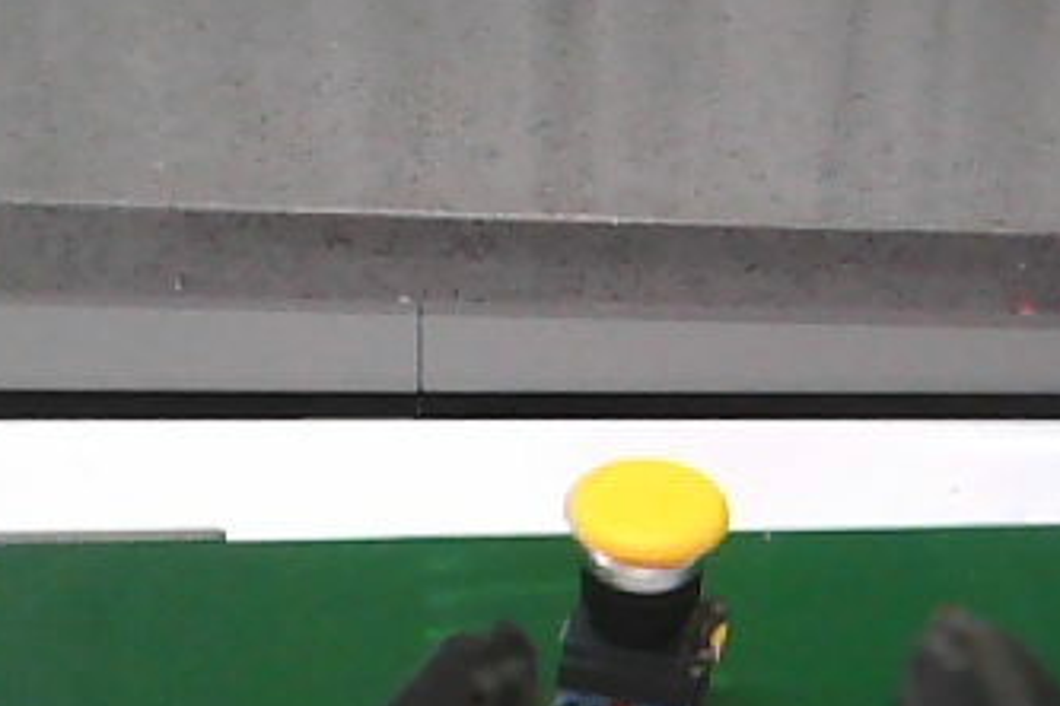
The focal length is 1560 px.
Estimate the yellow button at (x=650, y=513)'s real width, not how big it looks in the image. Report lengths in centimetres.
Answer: Something like 3.8 cm.
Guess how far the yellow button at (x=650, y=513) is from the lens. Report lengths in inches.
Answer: The yellow button at (x=650, y=513) sits about 14.5 in away.
